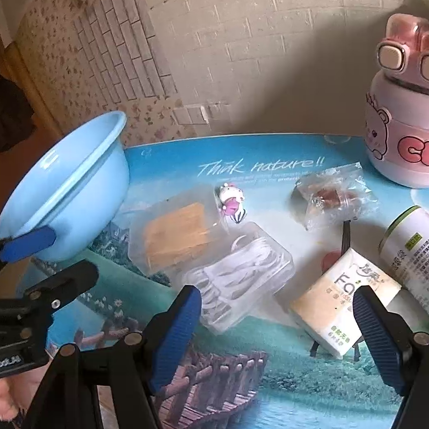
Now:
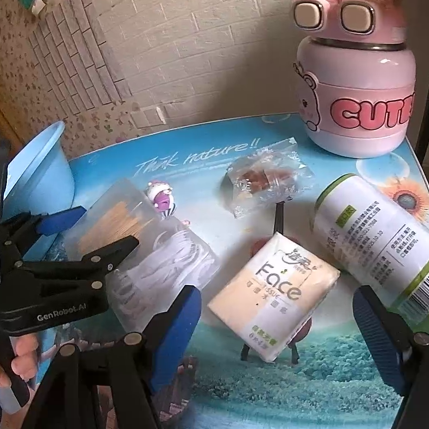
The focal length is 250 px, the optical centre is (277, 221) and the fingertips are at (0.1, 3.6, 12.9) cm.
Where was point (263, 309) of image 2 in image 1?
[340, 312]
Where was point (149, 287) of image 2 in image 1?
[225, 286]
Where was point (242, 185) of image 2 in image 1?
[317, 202]
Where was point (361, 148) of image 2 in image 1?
[417, 179]
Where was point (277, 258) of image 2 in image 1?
[352, 270]
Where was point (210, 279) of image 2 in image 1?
[285, 283]
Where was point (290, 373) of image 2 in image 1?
[352, 369]
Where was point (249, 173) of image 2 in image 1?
[322, 191]
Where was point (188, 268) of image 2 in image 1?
[268, 272]
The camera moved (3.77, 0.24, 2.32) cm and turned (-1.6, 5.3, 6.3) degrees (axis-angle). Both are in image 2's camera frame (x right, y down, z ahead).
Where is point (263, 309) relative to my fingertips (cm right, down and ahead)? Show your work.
Same point in image 1: (340, 312)
Lens distortion: too large to triangulate
Estimated depth ≈ 12.1 cm
Right of the camera ≈ -0.7 cm
Down from the camera ≈ 4.5 cm
Offset = (right, down, depth) − fingertips = (-0.7, 4.5, 12.1) − (0.1, 3.6, 12.9) = (-0.8, 0.9, -0.8) cm
Is that point where the fingertips would close? yes
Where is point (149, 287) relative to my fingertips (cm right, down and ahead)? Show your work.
Same point in image 1: (225, 286)
Lens distortion: too large to triangulate
Estimated depth ≈ 14.0 cm
Right of the camera ≈ -8.1 cm
Down from the camera ≈ 4.2 cm
Offset = (right, down, depth) − fingertips = (-8.1, 4.2, 14.0) − (0.1, 3.6, 12.9) = (-8.2, 0.6, 1.1) cm
Is that point where the fingertips would close? no
